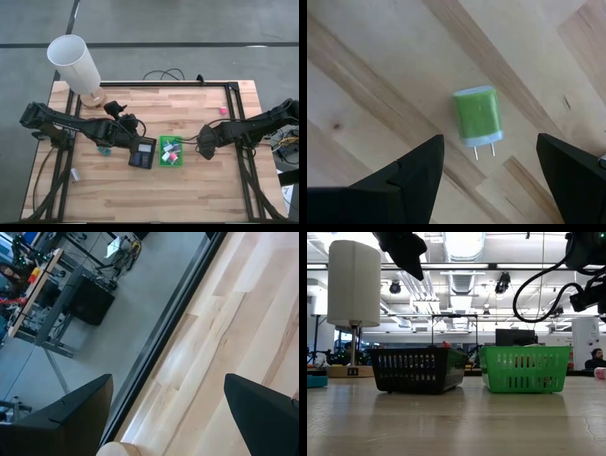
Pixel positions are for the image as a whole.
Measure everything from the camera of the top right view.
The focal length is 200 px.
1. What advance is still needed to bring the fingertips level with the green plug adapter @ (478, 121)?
2.4 centimeters
